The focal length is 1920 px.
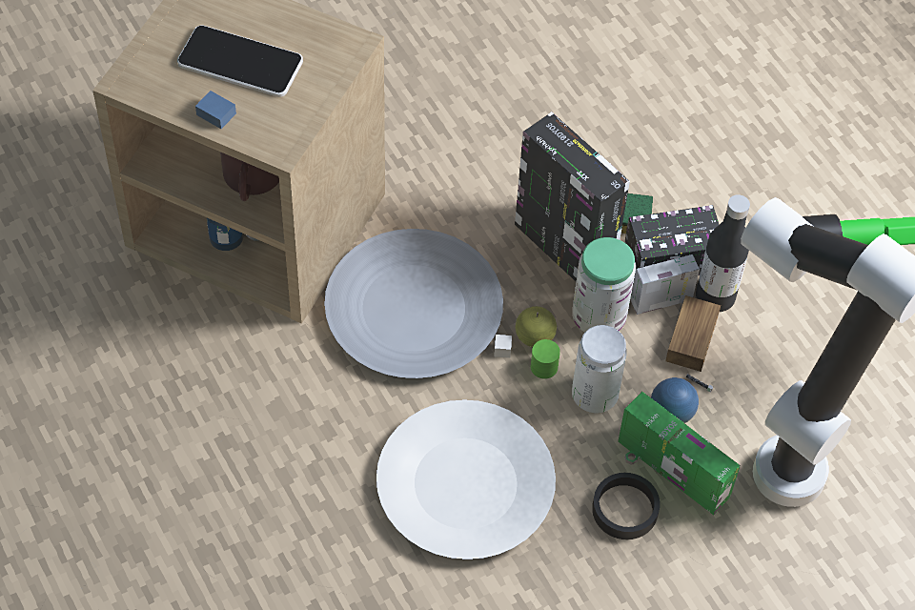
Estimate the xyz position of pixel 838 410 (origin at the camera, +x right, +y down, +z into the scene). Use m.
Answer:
(0.499, 0.138, 2.513)

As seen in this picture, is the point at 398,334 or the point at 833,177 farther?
the point at 833,177

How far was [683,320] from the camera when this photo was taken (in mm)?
2784

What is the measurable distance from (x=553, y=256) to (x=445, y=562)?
0.52 metres

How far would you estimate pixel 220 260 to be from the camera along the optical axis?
2.84 m

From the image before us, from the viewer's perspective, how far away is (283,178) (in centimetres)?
251.6

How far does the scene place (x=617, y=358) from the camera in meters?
2.62

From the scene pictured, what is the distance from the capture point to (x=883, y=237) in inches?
94.09

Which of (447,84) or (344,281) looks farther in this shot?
(447,84)

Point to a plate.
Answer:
(414, 303)

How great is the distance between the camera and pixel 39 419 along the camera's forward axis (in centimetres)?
270.4

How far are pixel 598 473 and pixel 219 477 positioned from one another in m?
0.53

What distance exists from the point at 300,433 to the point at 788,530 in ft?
2.27

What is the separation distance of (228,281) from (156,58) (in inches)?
14.90

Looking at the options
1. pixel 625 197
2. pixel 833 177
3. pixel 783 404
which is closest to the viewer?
pixel 783 404

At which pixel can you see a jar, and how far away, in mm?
[603,284], 2690 mm

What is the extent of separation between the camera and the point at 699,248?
2811mm

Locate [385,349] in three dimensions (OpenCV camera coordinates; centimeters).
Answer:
(-10.4, 6.4, 277.5)

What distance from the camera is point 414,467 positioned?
2673 millimetres
